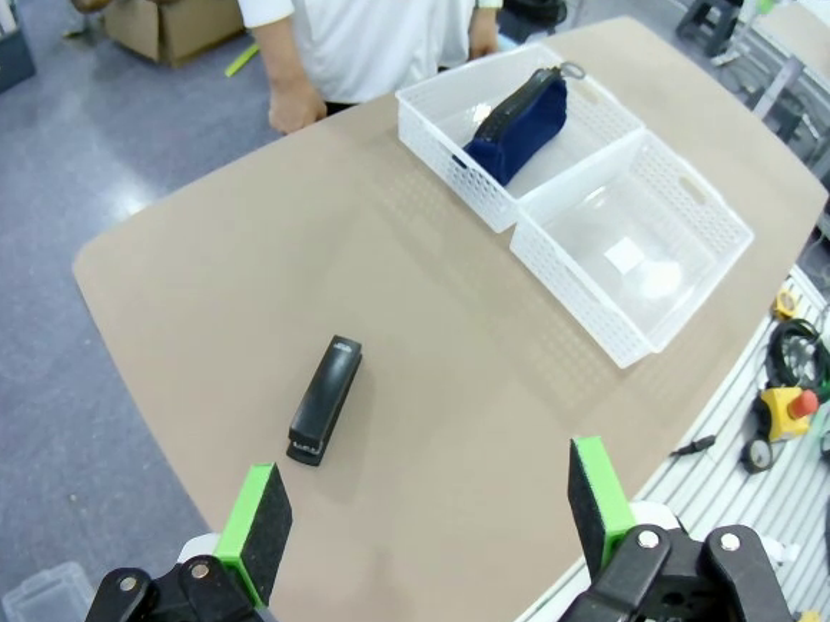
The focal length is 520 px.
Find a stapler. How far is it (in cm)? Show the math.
Pixel: (325, 399)
Opposite edges: (299, 460), (347, 338)
Apparent size = sqrt((347 - 299)^2 + (460 - 338)^2) = 131 px
Actual size ≈ 12.1 cm
Depth = focal length * actual size / apparent size = 520 * 12.1 / 131 = 48.0 cm
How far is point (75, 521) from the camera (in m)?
1.20
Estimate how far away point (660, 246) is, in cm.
62.0
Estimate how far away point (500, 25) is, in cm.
170.8
